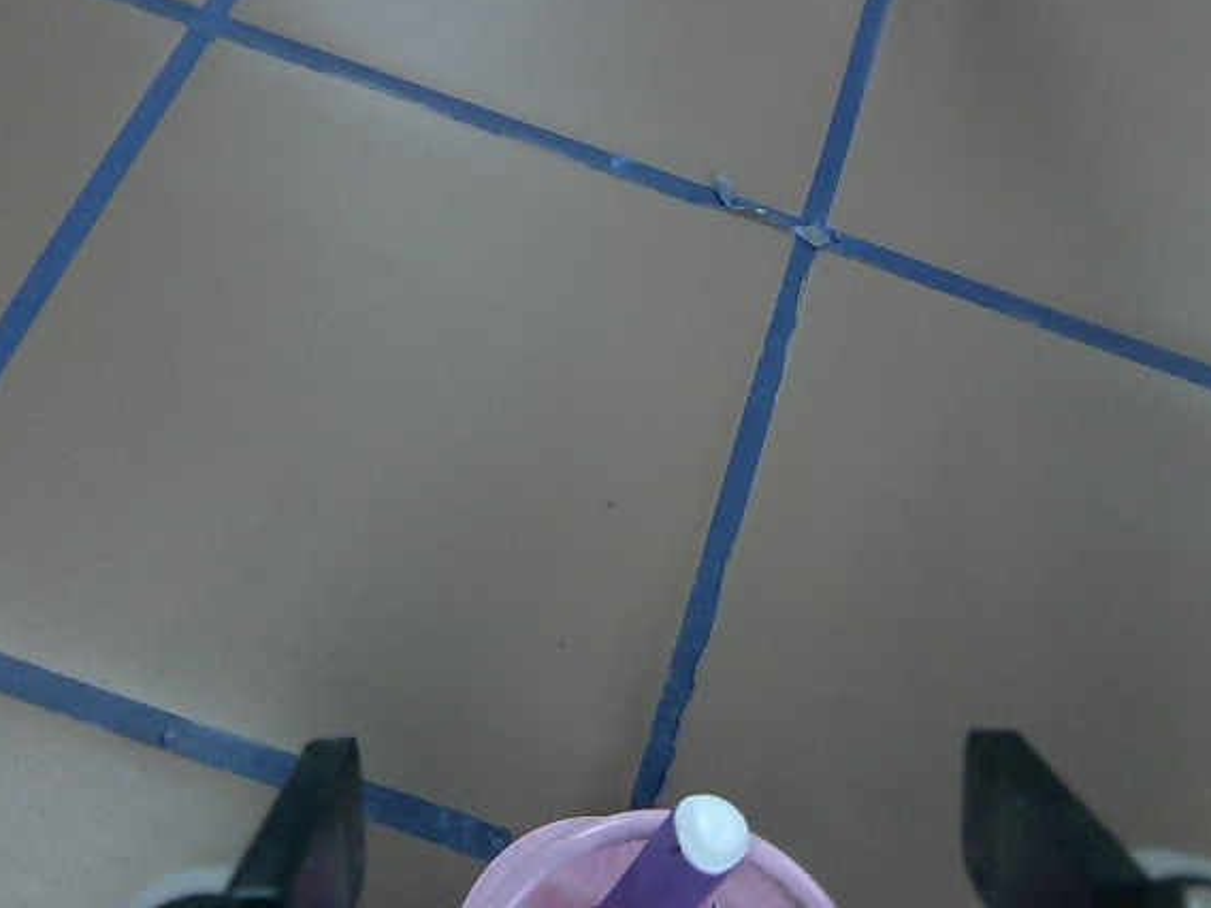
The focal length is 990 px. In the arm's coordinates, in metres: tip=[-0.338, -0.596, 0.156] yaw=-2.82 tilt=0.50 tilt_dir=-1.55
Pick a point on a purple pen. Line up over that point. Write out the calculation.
Purple pen: at (689, 855)
Spot straight below the gripper: (550, 764)
Offset right in the picture ≈ 0.015 m
Offset up in the picture ≈ -0.019 m
Picture right, in the arm's axes = (cos(yaw), sin(yaw)) = (cos(-2.82), sin(-2.82)) = (-0.949, -0.316)
Picture up, in the arm's axes = (-sin(yaw), cos(yaw)) = (0.316, -0.949)
Move = offset right · picture right + offset up · picture up = 0.015 · (-0.949, -0.316) + (-0.019) · (0.316, -0.949) = (-0.020, 0.013) m
New position = tip + move = (-0.338, -0.596) + (-0.020, 0.013) = (-0.358, -0.583) m
Length of the move = √((-0.020)² + 0.013²) = 0.024 m
Lined up before the move (within 0.02 m)? 0.024 ≥ 0.02, so no
